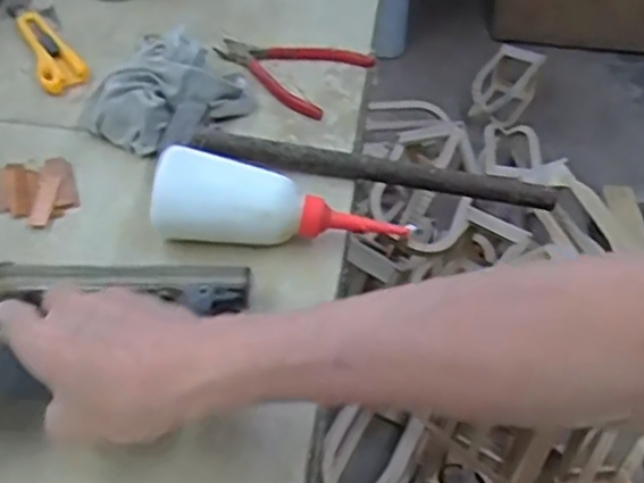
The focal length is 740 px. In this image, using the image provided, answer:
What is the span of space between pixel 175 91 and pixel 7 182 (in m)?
0.154

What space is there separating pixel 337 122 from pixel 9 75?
0.311 metres

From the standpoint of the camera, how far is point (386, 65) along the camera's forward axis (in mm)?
2261

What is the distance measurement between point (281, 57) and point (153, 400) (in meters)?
0.466

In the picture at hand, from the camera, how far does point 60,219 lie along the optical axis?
21.72 inches

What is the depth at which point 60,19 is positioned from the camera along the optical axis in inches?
30.66

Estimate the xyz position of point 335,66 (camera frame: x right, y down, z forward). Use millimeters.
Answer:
(13, -171, 721)

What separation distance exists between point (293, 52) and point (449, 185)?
23.6 cm

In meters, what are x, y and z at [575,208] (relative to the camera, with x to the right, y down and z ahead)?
(0.461, -0.060, 1.340)

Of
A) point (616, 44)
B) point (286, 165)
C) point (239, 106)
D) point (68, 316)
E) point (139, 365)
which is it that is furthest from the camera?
point (616, 44)

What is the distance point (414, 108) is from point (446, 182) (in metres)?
1.074

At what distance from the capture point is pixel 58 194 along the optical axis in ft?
1.875

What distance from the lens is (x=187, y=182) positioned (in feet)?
1.667

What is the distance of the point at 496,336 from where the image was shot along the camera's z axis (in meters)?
0.293

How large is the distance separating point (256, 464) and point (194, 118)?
12.14 inches

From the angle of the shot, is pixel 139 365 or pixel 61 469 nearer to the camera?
pixel 139 365

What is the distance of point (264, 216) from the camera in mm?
505

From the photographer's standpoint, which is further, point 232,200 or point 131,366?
point 232,200

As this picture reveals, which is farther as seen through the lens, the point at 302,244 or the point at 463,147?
the point at 463,147

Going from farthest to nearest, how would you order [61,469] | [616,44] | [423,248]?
[616,44], [423,248], [61,469]

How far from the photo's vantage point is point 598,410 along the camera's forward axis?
11.54 inches

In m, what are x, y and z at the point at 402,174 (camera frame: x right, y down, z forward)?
(0.063, -0.053, 0.578)

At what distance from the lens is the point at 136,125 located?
1.982ft
